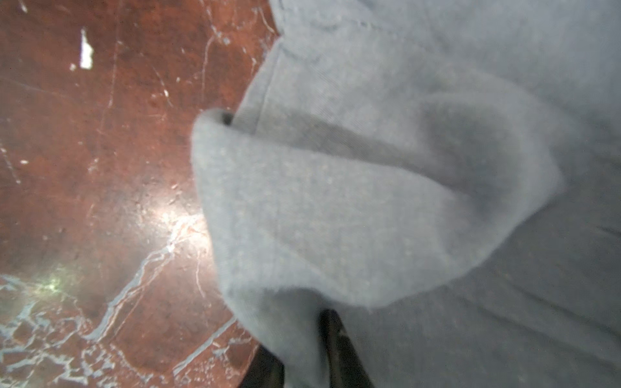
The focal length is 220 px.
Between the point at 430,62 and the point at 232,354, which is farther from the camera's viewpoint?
the point at 232,354

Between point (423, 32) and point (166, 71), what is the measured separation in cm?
9.8

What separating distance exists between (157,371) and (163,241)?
0.059 metres

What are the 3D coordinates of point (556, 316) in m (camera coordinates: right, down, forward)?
(0.102, 0.045, 0.087)

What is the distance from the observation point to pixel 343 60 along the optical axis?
0.079 m

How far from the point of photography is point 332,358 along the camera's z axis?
6.3 centimetres

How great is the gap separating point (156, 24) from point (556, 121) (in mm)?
154

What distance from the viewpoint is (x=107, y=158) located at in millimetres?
90

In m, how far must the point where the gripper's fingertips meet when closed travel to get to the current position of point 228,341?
0.034

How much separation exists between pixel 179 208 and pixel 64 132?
0.054 metres

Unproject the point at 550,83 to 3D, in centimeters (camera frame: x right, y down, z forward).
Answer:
(9.1, -3.8, 8.0)

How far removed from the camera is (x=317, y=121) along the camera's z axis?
0.272ft

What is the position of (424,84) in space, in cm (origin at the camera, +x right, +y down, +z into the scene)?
(4.5, -3.8, 8.0)

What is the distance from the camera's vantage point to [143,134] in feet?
0.290

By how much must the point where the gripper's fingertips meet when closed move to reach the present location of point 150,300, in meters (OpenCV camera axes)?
(-0.066, -0.007, 0.003)

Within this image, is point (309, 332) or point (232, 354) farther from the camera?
point (232, 354)

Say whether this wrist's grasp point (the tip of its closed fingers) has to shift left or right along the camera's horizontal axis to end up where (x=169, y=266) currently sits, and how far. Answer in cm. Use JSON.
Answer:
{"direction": "left", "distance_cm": 5.7}

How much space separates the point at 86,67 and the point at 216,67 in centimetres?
5.1

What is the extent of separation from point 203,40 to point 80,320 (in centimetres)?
12.6

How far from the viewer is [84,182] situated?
91mm

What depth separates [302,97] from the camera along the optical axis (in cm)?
8.2

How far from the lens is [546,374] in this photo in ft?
0.291

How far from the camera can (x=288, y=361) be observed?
0.065m

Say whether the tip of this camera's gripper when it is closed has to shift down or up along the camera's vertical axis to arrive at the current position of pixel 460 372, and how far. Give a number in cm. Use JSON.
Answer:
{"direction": "down", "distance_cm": 1.8}
